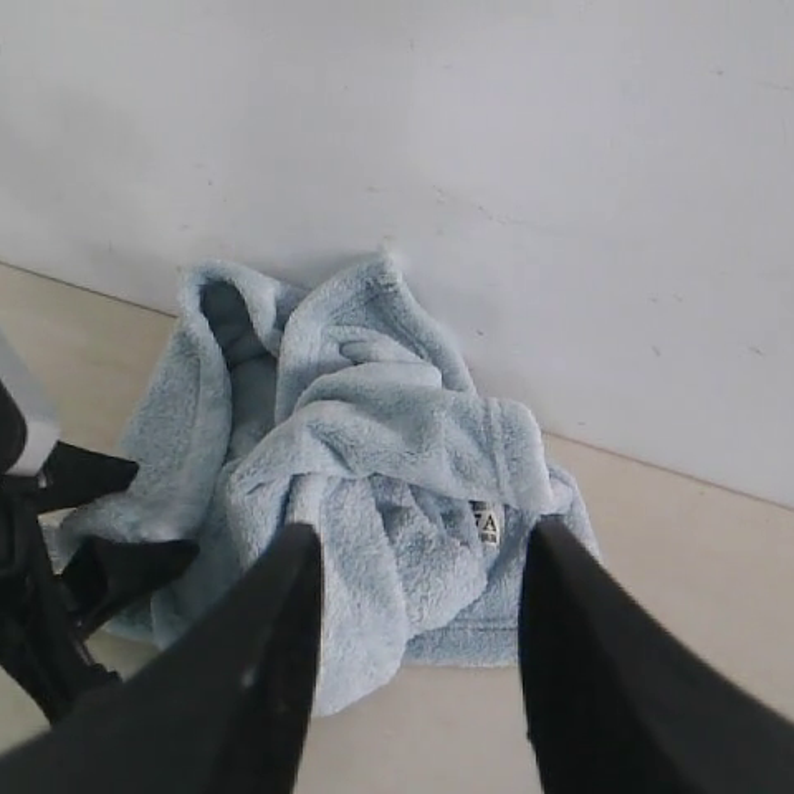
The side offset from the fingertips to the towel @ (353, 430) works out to 3 centimeters to the left.
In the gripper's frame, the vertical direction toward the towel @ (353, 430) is down.
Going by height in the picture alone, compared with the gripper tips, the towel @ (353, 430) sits higher.
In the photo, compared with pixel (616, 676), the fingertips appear higher.
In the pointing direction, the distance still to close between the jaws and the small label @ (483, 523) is 26 centimeters.
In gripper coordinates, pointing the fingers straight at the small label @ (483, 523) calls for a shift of 3 centimeters to the right and 15 centimeters down.
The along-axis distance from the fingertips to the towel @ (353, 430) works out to 23 centimeters.
